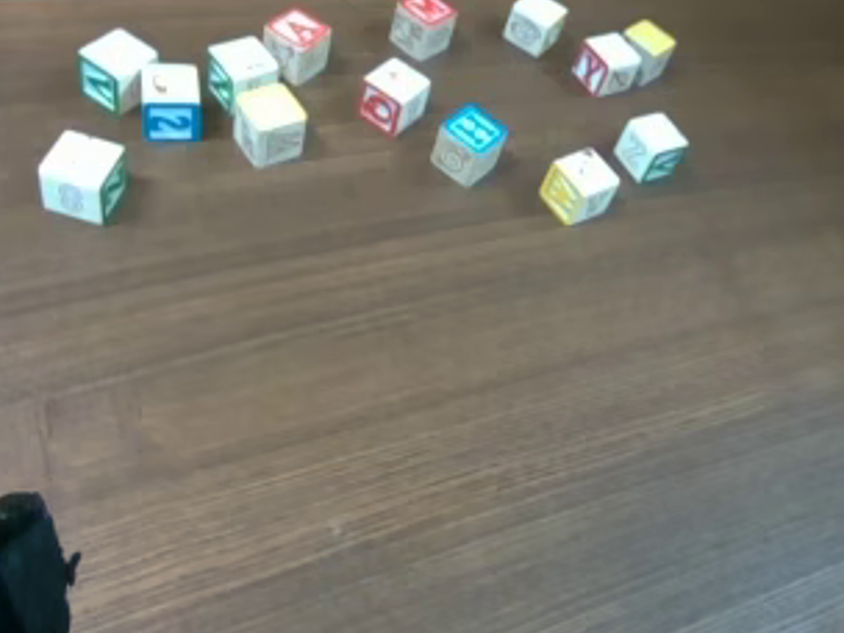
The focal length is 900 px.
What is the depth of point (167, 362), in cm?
41.3
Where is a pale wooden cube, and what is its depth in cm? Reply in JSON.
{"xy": [270, 117], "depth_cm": 49.2}
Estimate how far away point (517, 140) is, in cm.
57.9
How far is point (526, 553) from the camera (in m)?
0.398
